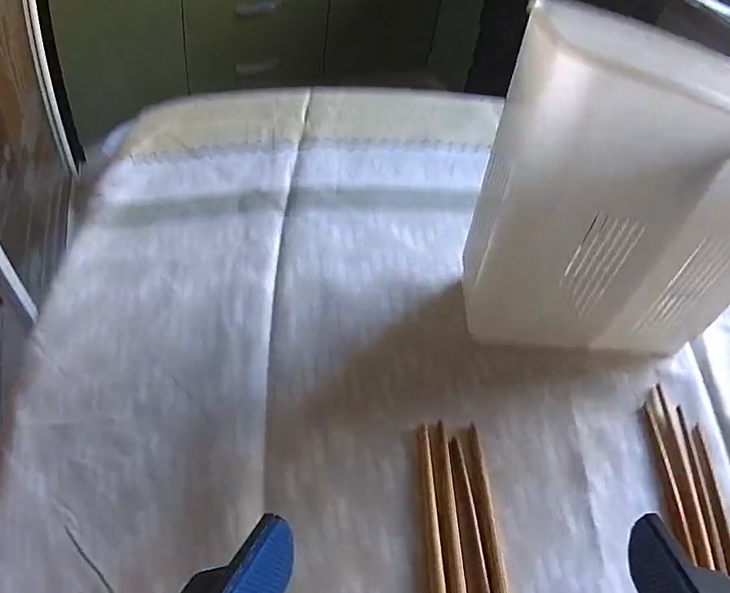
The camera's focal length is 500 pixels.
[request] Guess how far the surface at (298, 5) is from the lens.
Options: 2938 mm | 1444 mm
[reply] 1444 mm
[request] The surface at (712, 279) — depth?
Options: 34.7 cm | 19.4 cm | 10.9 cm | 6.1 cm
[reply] 19.4 cm
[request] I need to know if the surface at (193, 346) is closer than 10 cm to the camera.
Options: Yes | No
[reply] No
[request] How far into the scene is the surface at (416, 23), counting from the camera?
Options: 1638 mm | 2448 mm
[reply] 1638 mm
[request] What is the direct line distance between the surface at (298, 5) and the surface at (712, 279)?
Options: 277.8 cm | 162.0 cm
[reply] 162.0 cm
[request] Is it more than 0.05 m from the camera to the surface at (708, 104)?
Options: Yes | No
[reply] Yes
